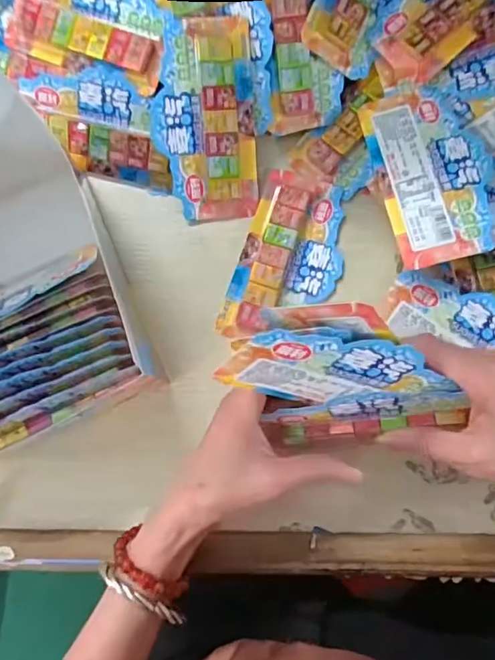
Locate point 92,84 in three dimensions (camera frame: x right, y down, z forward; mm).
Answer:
(-122, -193, 401)

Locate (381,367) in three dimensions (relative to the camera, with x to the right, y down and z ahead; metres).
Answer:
(0.073, 0.020, 0.278)

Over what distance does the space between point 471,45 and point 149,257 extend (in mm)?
300

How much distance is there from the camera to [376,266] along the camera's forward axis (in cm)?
43.8

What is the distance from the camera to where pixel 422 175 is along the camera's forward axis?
1.248 ft

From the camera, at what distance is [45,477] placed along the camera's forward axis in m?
0.401

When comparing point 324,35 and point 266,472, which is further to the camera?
point 324,35

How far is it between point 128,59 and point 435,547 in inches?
16.62

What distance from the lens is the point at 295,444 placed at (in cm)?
35.2

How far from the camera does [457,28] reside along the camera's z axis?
0.387 m

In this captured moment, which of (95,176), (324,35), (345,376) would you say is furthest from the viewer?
(95,176)

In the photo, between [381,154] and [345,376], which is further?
[381,154]

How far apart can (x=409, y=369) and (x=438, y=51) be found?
0.871 feet

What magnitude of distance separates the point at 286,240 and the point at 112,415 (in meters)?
0.196

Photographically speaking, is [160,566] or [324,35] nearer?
[160,566]

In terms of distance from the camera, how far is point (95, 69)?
398 mm

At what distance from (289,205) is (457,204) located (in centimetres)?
12.6

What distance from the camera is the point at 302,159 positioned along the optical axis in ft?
1.393

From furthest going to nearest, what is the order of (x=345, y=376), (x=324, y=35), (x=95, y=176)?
(x=95, y=176)
(x=324, y=35)
(x=345, y=376)

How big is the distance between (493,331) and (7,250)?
39.4cm

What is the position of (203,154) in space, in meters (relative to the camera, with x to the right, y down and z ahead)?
(-0.035, -0.139, 0.403)

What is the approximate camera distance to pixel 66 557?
37.4 cm

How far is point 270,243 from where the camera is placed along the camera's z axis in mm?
406
